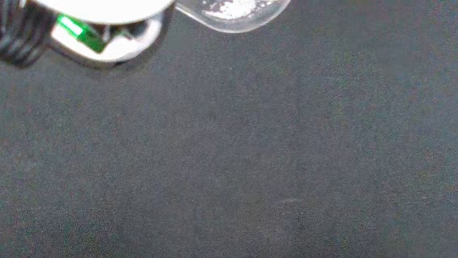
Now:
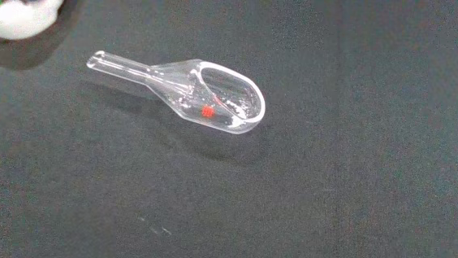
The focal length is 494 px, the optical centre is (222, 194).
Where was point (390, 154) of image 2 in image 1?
[367, 146]
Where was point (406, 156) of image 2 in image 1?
[387, 148]
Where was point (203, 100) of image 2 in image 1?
moved
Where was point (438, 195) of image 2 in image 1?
[427, 199]
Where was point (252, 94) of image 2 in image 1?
moved
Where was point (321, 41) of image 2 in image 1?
out of view
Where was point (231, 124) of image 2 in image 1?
moved
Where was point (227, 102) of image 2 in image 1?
moved
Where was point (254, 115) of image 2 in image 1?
moved
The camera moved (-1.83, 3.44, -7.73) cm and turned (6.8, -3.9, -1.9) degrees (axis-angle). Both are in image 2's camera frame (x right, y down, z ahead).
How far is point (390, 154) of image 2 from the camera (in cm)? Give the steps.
Same point in image 1: (367, 146)
Lens distortion: small
Corrected for the turn = (367, 146) rotated by (-6.8, 3.9, 1.9) degrees = (404, 210)
Disparity in y = 210 - 154 = 56 px
Pixels from centre = 210 - 194 = 16 px
Depth = (focal length × move down - pixels from centre × move ahead) / disparity = (494 × 3.44 - 16 × (-7.73)) / 56 = (1699.36 - (-123.68)) / 56 = 1823.04 / 56 = 32.6 cm
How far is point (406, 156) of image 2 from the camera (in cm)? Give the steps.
Same point in image 1: (387, 148)
Lens distortion: small
Corrected for the turn = (387, 148) rotated by (-6.8, 3.9, 1.9) degrees = (425, 213)
Disparity in y = 213 - 156 = 57 px
Pixels from centre = 213 - 194 = 19 px
Depth = (focal length × move down - pixels from centre × move ahead) / disparity = (494 × 3.44 - 19 × (-7.73)) / 57 = (1699.36 - (-146.87)) / 57 = 1846.23 / 57 = 32.4 cm
